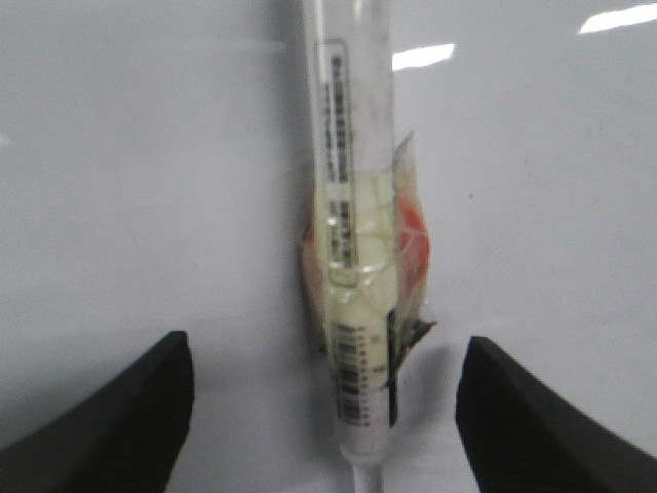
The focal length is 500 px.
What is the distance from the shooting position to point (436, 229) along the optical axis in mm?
125

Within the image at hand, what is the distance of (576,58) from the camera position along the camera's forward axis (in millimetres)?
119

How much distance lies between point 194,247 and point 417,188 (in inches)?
2.09

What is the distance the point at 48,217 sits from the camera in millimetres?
110

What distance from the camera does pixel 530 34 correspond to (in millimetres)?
116

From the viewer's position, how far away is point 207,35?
0.344 feet

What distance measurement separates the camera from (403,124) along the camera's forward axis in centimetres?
11.5

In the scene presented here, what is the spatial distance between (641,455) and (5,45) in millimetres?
130

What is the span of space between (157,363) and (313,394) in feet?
0.172

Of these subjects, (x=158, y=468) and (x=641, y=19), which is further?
(x=641, y=19)

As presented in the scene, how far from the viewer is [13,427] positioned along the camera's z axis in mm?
121

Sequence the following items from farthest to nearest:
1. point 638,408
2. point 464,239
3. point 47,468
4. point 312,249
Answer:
point 638,408, point 464,239, point 312,249, point 47,468

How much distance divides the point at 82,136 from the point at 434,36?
0.257 ft

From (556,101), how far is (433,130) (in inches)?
1.21

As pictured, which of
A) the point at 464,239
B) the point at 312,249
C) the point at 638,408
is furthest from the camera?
the point at 638,408

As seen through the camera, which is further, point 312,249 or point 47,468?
point 312,249

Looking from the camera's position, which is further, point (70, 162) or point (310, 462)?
point (310, 462)

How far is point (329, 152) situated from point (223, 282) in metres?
0.046

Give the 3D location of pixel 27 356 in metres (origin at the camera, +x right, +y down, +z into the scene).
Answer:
(-0.069, 0.030, 0.118)

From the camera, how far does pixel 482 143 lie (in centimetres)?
12.1

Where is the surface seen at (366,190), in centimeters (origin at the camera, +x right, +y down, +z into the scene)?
(0.7, -0.7, 9.3)

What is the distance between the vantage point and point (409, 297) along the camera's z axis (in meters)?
0.110

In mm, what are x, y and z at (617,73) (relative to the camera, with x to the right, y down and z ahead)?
(69, -36, 122)
